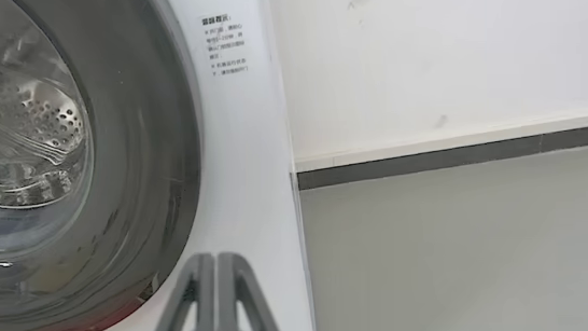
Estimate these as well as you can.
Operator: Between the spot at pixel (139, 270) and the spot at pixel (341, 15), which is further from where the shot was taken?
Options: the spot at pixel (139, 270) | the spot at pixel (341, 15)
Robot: the spot at pixel (341, 15)
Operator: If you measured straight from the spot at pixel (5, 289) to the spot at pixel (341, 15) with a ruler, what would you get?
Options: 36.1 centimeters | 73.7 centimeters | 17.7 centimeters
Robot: 73.7 centimeters
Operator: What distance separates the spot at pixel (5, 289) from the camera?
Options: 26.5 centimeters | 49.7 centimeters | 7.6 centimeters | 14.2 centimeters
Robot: 49.7 centimeters
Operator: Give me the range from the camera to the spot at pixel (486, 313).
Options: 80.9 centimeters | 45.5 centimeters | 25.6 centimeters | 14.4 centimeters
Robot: 80.9 centimeters
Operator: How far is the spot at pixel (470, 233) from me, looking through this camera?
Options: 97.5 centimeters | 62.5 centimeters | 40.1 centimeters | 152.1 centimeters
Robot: 97.5 centimeters
